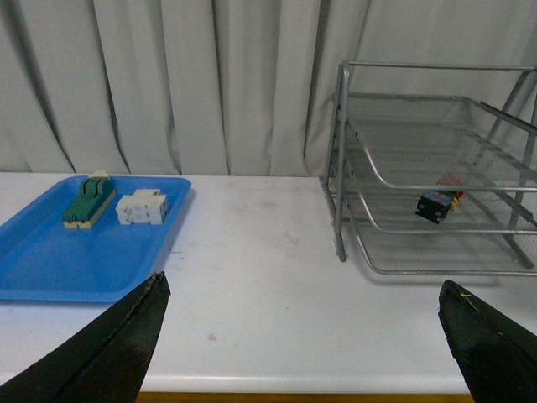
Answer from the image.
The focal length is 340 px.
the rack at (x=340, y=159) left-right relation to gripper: right
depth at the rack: 51.1 cm
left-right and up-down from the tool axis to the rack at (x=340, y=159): right by 10.2 cm, down by 12.5 cm
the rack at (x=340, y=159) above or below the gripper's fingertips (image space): above
